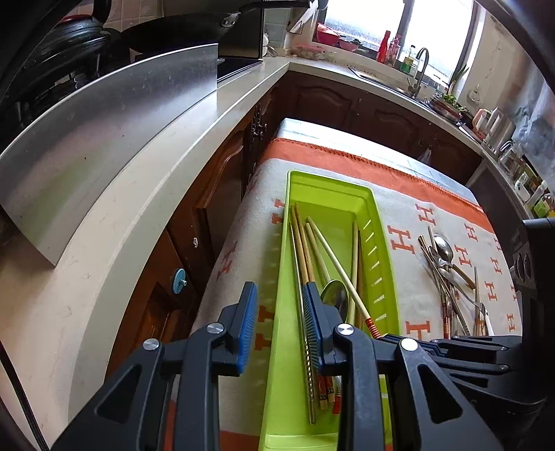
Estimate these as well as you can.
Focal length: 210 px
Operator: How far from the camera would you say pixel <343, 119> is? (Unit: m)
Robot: about 0.797 metres
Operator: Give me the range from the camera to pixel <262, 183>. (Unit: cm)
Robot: about 30.9 centimetres
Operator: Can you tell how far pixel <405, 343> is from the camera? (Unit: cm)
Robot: about 6.4 centimetres
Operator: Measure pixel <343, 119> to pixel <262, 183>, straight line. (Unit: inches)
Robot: about 28.4 inches
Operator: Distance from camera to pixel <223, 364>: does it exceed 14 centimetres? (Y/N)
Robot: N
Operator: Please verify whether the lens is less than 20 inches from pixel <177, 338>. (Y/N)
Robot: Y
